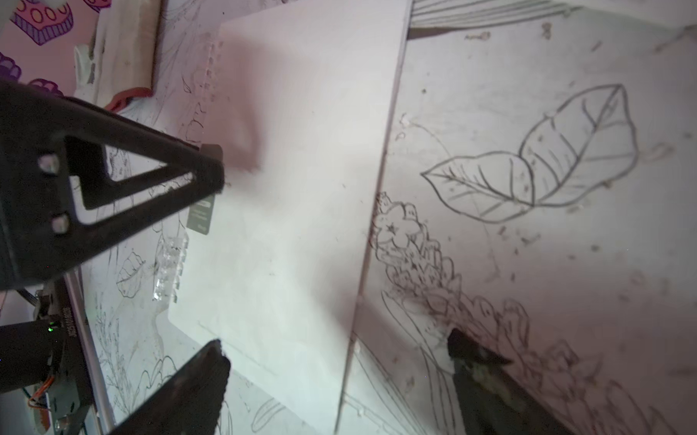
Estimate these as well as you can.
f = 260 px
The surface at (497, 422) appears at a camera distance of 73 mm.
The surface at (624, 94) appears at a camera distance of 86 mm.
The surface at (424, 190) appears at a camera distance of 114 mm.
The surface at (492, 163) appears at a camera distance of 102 mm.
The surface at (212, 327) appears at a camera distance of 173 mm.
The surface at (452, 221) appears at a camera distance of 107 mm.
